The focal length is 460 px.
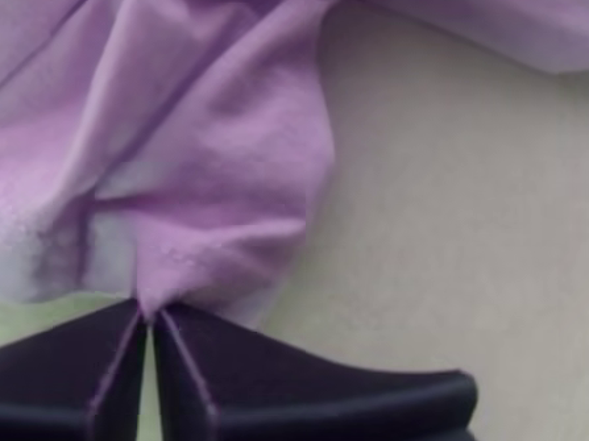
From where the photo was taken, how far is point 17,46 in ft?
0.289

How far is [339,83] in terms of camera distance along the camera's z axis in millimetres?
128

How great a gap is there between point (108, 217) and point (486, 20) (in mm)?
127

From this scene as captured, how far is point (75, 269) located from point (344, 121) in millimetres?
82

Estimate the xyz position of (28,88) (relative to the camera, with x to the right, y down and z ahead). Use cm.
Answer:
(-6.2, -3.2, 9.1)

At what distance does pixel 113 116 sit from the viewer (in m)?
0.088

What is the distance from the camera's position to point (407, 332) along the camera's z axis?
0.126m

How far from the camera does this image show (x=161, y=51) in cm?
9.1

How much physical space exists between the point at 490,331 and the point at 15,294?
0.439ft

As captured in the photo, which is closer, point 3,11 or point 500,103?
point 3,11

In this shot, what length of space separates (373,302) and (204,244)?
0.179 ft

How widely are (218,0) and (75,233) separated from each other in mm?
67

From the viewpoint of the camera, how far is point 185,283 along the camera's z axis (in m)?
0.093

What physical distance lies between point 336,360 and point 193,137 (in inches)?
2.81

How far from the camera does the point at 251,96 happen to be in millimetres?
102

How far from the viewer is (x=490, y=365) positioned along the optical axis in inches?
5.11

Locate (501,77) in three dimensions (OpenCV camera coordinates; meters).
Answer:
(0.072, -0.044, 0.136)

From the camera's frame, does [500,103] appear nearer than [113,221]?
No

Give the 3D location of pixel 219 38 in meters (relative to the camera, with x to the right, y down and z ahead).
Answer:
(-0.016, -0.043, 0.101)

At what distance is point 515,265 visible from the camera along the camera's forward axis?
13.3 cm

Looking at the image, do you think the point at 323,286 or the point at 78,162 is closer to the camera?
the point at 78,162
